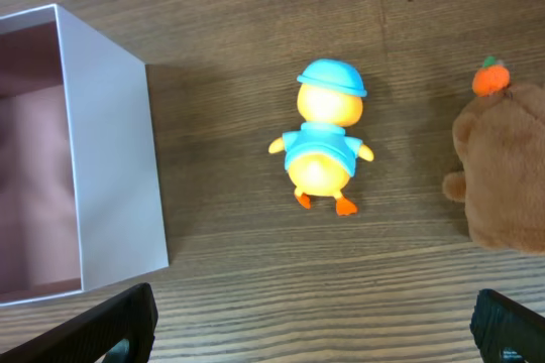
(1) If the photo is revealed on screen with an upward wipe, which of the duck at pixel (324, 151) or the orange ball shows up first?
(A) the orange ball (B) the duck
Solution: B
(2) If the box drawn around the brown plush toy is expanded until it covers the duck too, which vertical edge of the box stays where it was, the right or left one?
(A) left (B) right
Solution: B
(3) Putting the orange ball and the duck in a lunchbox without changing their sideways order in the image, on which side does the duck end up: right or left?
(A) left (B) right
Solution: A
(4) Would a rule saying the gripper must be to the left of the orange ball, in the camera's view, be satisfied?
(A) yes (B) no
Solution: A
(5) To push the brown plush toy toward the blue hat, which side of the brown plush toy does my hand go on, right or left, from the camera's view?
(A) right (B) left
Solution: A
